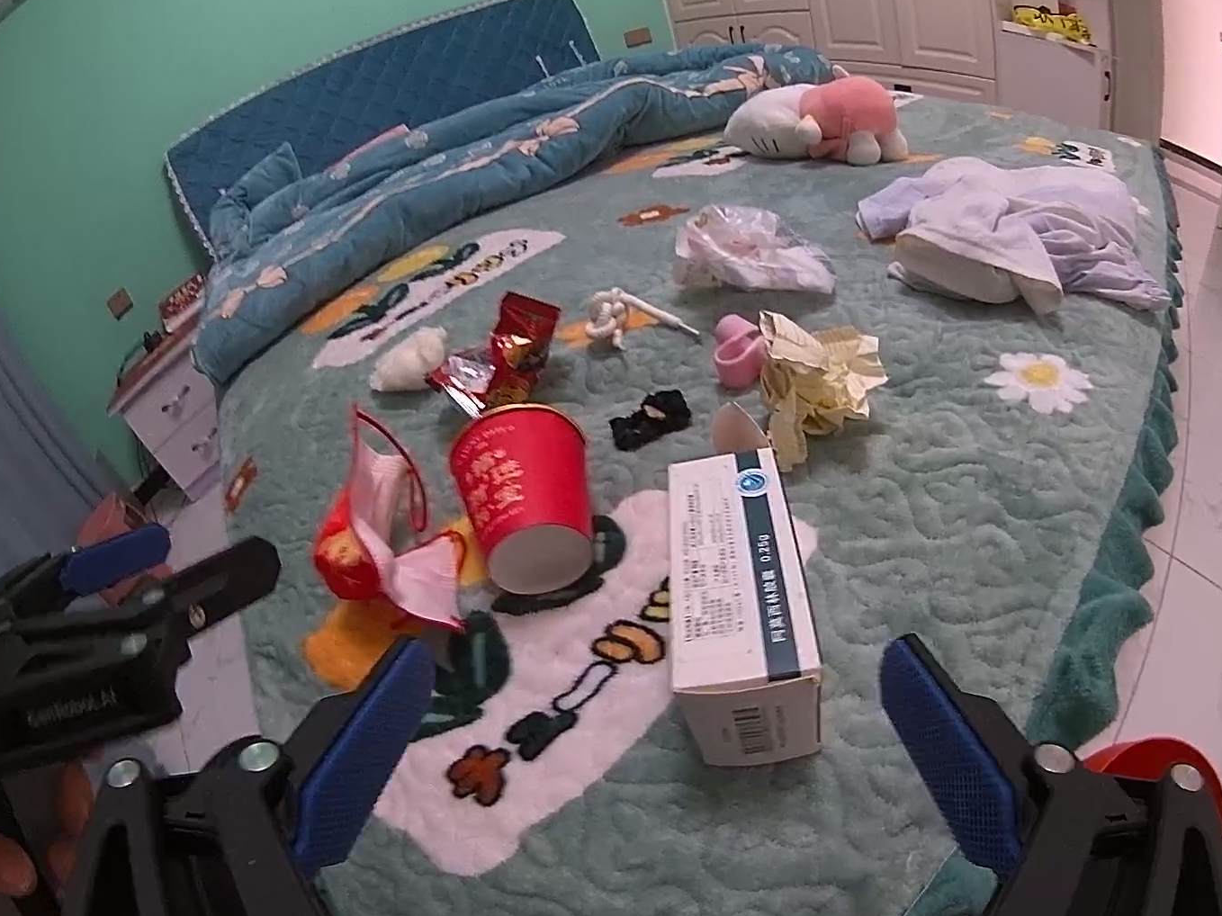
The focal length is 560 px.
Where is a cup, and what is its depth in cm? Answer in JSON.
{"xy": [526, 491], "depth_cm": 24.4}
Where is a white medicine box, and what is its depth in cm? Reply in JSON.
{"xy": [741, 597], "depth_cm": 16.6}
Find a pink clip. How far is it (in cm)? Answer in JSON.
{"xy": [734, 347], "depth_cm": 36.0}
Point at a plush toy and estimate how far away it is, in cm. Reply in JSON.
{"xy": [817, 113], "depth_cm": 62.0}
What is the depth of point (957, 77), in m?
1.432
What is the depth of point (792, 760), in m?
0.180
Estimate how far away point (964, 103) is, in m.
0.928
